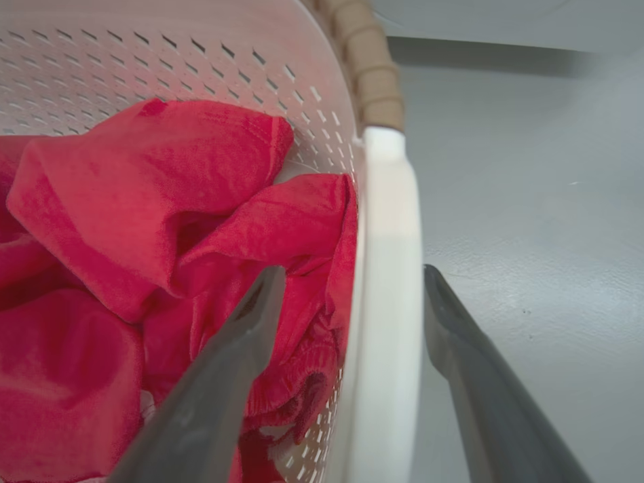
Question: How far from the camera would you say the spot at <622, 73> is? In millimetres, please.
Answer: 180 millimetres.

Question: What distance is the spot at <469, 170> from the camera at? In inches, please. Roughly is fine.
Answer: 8 inches.

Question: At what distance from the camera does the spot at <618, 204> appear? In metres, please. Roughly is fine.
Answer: 0.17 metres.

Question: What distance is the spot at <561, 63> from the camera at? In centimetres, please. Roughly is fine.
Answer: 19 centimetres.

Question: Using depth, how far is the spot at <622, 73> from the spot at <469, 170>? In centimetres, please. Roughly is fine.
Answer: 11 centimetres.

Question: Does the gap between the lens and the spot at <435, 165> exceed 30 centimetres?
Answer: Nope.

